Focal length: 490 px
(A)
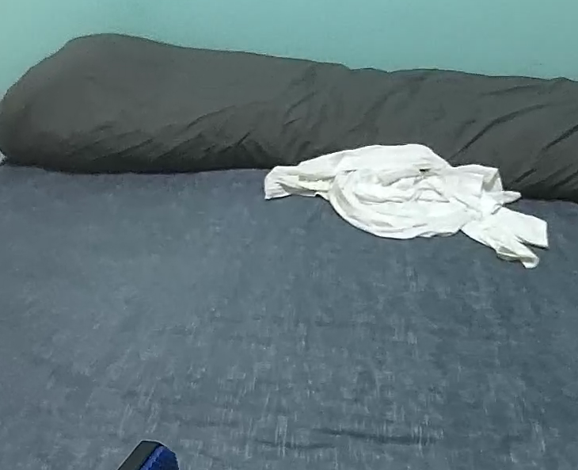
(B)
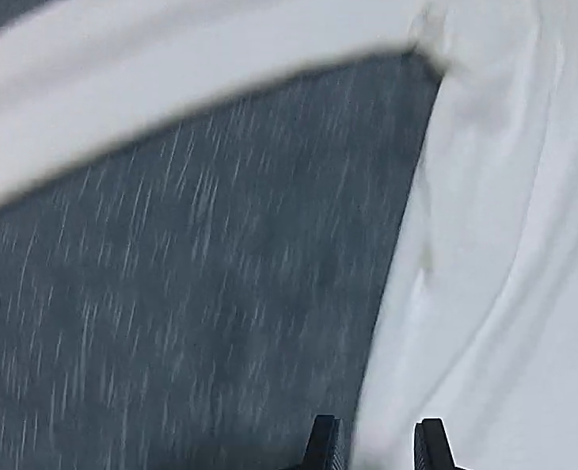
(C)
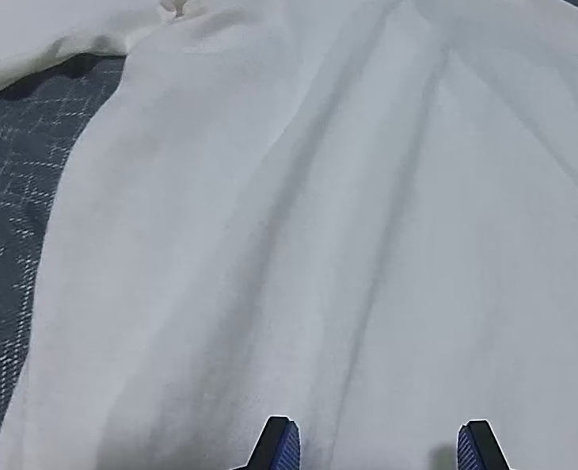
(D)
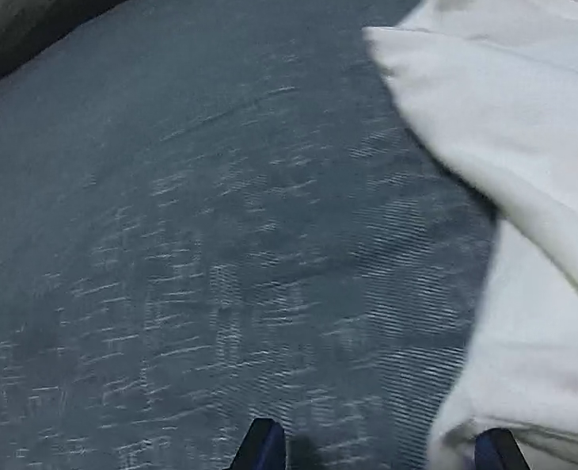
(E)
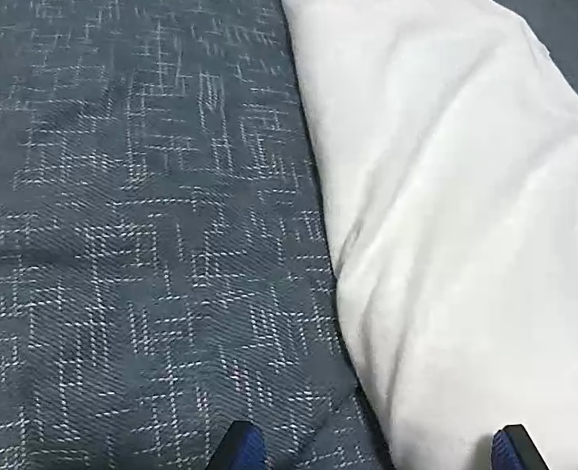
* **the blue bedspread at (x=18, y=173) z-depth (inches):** 6.1
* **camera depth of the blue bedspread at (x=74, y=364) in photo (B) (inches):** 7.2
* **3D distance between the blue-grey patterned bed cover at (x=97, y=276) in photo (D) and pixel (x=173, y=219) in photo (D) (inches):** 1.8
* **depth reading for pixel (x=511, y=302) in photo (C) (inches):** 6.0
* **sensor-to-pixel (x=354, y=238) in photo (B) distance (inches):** 9.1
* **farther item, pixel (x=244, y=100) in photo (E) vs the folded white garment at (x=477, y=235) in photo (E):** pixel (x=244, y=100) in photo (E)
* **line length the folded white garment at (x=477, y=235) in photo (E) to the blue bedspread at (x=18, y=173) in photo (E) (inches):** 6.5
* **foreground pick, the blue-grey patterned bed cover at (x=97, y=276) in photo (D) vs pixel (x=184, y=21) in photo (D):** blue-grey patterned bed cover at (x=97, y=276) in photo (D)
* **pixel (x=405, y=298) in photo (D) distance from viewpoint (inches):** 6.1
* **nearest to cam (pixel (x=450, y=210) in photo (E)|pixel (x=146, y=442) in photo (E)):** pixel (x=146, y=442) in photo (E)
